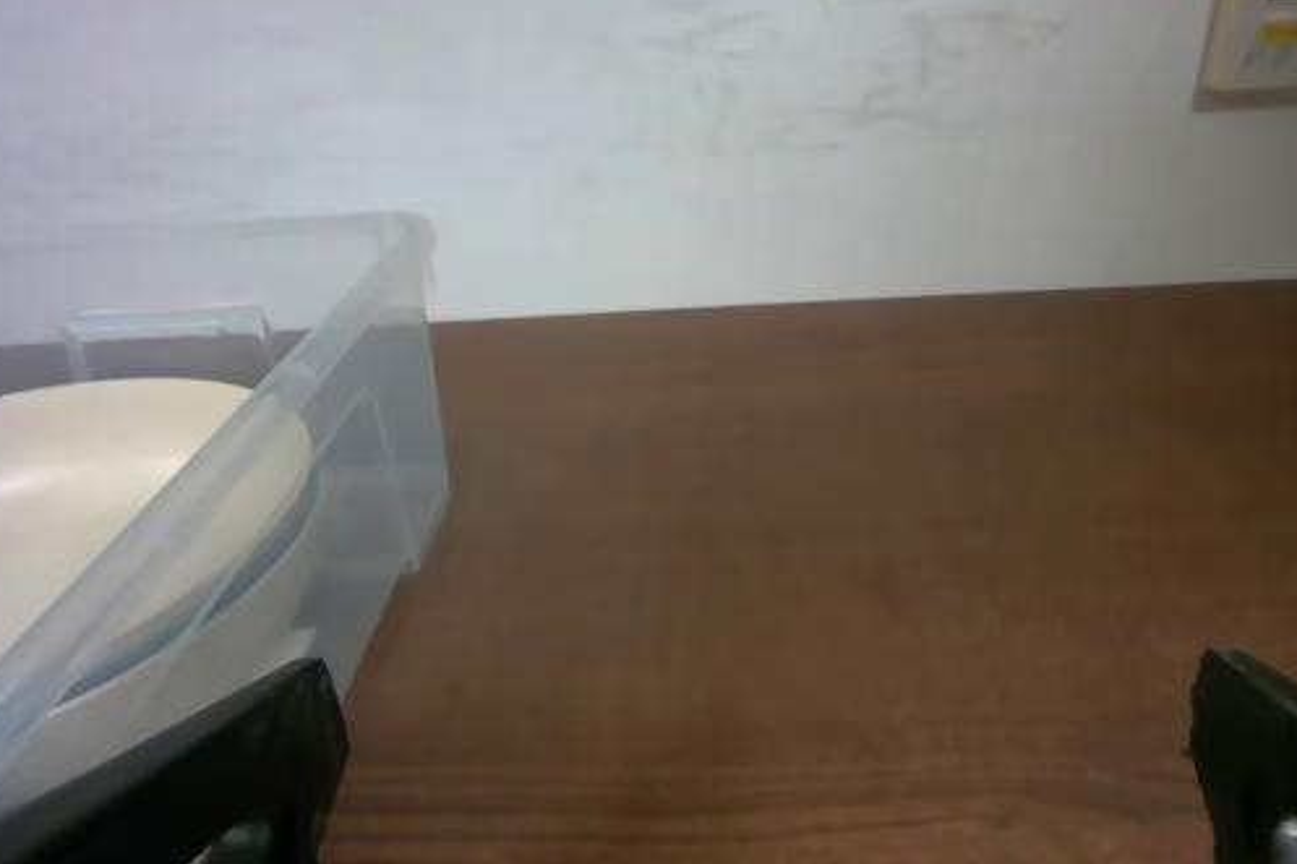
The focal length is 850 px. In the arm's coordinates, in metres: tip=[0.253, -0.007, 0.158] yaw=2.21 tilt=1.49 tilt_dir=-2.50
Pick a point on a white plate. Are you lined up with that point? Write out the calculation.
White plate: pixel (50, 460)
Spot straight below the gripper: below the picture
Error right in the picture ≈ -0.308 m
Error up in the picture ≈ 0.239 m
Picture right, in the arm's axes = (cos(yaw), sin(yaw)) = (cos(2.21), sin(2.21)) = (-0.597, 0.803)
Picture up, in the arm's axes = (-sin(yaw), cos(yaw)) = (-0.803, -0.597)
Move = error right × picture right + error up × picture up = -0.308 × (-0.597, 0.803) + 0.239 × (-0.803, -0.597) = (-0.008, -0.390) m
Goal = tip + move = (0.253, -0.007) + (-0.008, -0.390) = (0.245, -0.397) m
Length of the move = √((-0.008)² + (-0.390)²) = 0.390 m
Lined up (within 0.02 m)? 0.390 ≥ 0.02, so no
